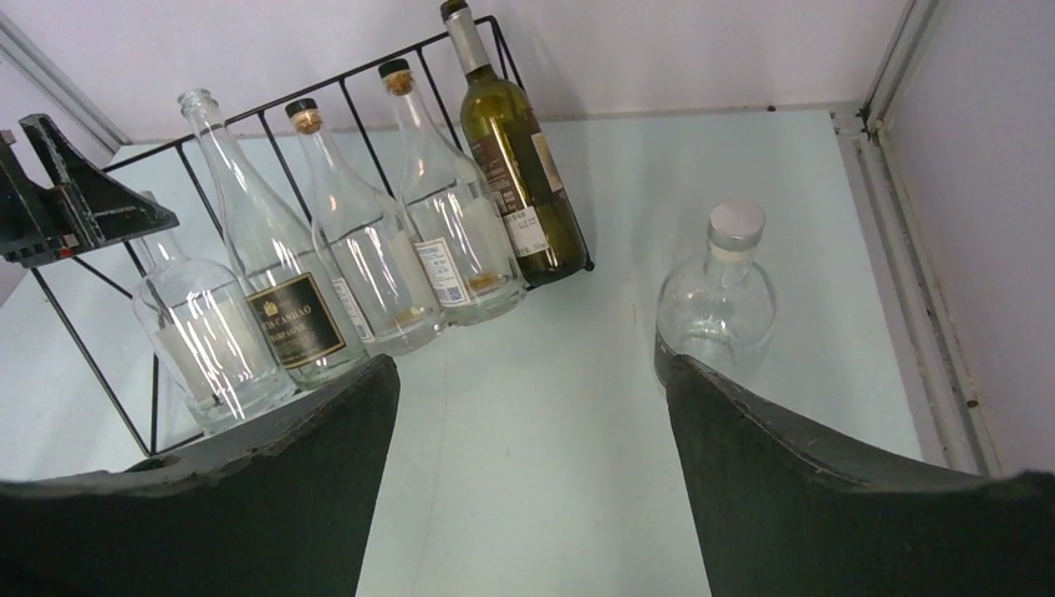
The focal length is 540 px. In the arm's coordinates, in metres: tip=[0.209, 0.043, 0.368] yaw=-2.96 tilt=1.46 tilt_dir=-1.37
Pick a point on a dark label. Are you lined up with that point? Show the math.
Dark label: at (291, 311)
Where the gripper would land, going straight down: (605, 551)
Gap right in the picture ≈ -0.273 m
Gap up in the picture ≈ 0.197 m
Picture right, in the arm's axes = (cos(yaw), sin(yaw)) = (cos(-2.96), sin(-2.96)) = (-0.984, -0.181)
Picture up, in the arm's axes = (-sin(yaw), cos(yaw)) = (0.181, -0.984)
Move = gap right · picture right + gap up · picture up = -0.273 · (-0.984, -0.181) + 0.197 · (0.181, -0.984) = (0.304, -0.144) m
Goal = tip + move = (0.209, 0.043) + (0.304, -0.144) = (0.513, -0.101) m
Distance to move = √(0.304² + (-0.144)²) = 0.336 m
Lined up (within 0.02 m)? 0.336 ≥ 0.02, so no
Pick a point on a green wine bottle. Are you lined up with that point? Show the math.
Green wine bottle: at (499, 124)
Where the gripper would land, going straight down: (605, 551)
Gap right in the picture ≈ -0.067 m
Gap up in the picture ≈ 0.360 m
Picture right, in the arm's axes = (cos(yaw), sin(yaw)) = (cos(-2.96), sin(-2.96)) = (-0.984, -0.181)
Picture up, in the arm's axes = (-sin(yaw), cos(yaw)) = (0.181, -0.984)
Move = gap right · picture right + gap up · picture up = -0.067 · (-0.984, -0.181) + 0.360 · (0.181, -0.984) = (0.131, -0.342) m
Goal = tip + move = (0.209, 0.043) + (0.131, -0.342) = (0.340, -0.299) m
Distance to move = √(0.131² + (-0.342)²) = 0.366 m
Lined up (within 0.02 m)? 0.366 ≥ 0.02, so no
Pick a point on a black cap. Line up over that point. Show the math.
Black cap: at (305, 105)
Where the gripper would land, going straight down: (605, 551)
Gap right in the picture ≈ -0.237 m
Gap up in the picture ≈ 0.350 m
Picture right, in the arm's axes = (cos(yaw), sin(yaw)) = (cos(-2.96), sin(-2.96)) = (-0.984, -0.181)
Picture up, in the arm's axes = (-sin(yaw), cos(yaw)) = (0.181, -0.984)
Move = gap right · picture right + gap up · picture up = -0.237 · (-0.984, -0.181) + 0.350 · (0.181, -0.984) = (0.297, -0.302) m
Goal = tip + move = (0.209, 0.043) + (0.297, -0.302) = (0.506, -0.259) m
Distance to move = √(0.297² + (-0.302)²) = 0.424 m
Lined up before moving (within 0.02 m)? 0.424 ≥ 0.02, so no
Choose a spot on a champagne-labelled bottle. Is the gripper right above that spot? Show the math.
Champagne-labelled bottle: at (284, 273)
Where the gripper would land, going straight down: (605, 551)
Gap right in the picture ≈ -0.277 m
Gap up in the picture ≈ 0.227 m
Picture right, in the arm's axes = (cos(yaw), sin(yaw)) = (cos(-2.96), sin(-2.96)) = (-0.984, -0.181)
Picture up, in the arm's axes = (-sin(yaw), cos(yaw)) = (0.181, -0.984)
Move = gap right · picture right + gap up · picture up = -0.277 · (-0.984, -0.181) + 0.227 · (0.181, -0.984) = (0.314, -0.173) m
Goal = tip + move = (0.209, 0.043) + (0.314, -0.173) = (0.523, -0.130) m
Distance to move = √(0.314² + (-0.173)²) = 0.359 m
Lined up (within 0.02 m)? 0.359 ≥ 0.02, so no
